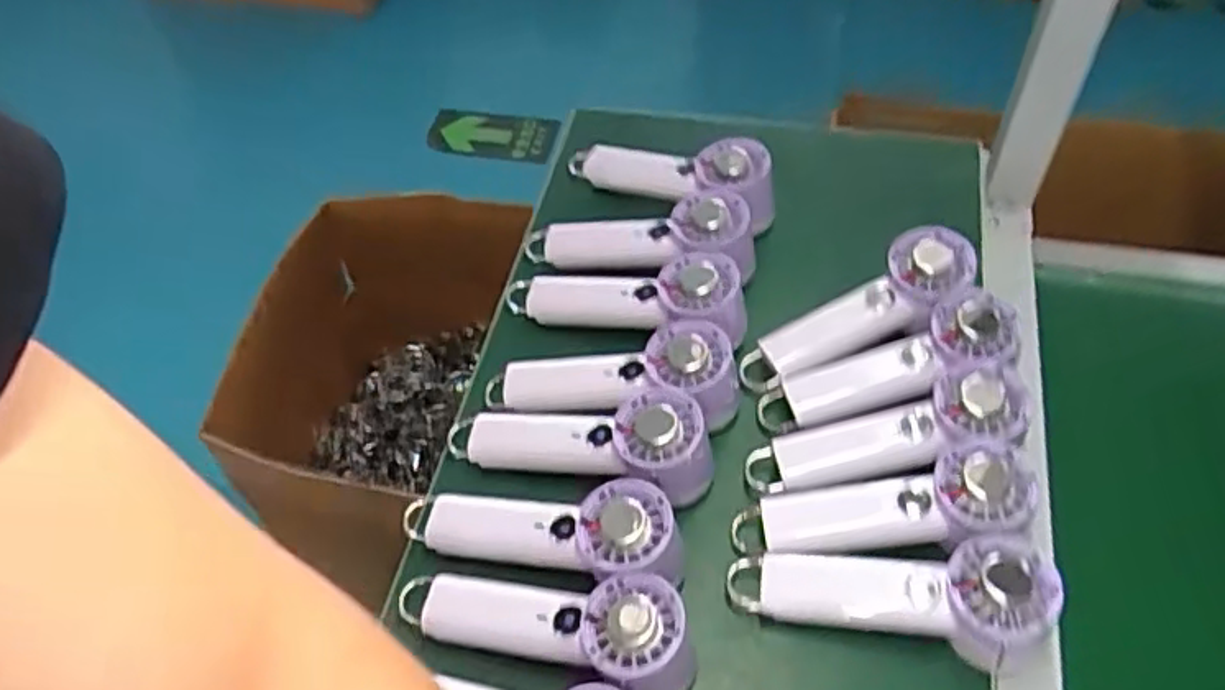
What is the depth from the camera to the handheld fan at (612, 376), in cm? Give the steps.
Edges: (484, 386), (737, 410)
Real size parallel to the image plane ≈ 19.6 cm
Size in pixels = √((737 - 484)² + (410 - 386)²) = 254 px
Focal length ≈ 920 px
Distance = focal length · real size / size in pixels = 920 · 19.6 / 254 = 71.0 cm
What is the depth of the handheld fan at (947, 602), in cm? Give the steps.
Edges: (738, 560), (1049, 636)
Real size parallel to the image plane ≈ 20.6 cm
Size in pixels = √((1049 - 738)² + (636 - 560)²) = 320 px
Distance = focal length · real size / size in pixels = 920 · 20.6 / 320 = 59.2 cm
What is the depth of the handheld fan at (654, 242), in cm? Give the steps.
Edges: (527, 237), (754, 252)
Real size parallel to the image plane ≈ 20.0 cm
Size in pixels = √((754 - 527)² + (252 - 237)²) = 227 px
Distance = focal length · real size / size in pixels = 920 · 20.0 / 227 = 81.1 cm
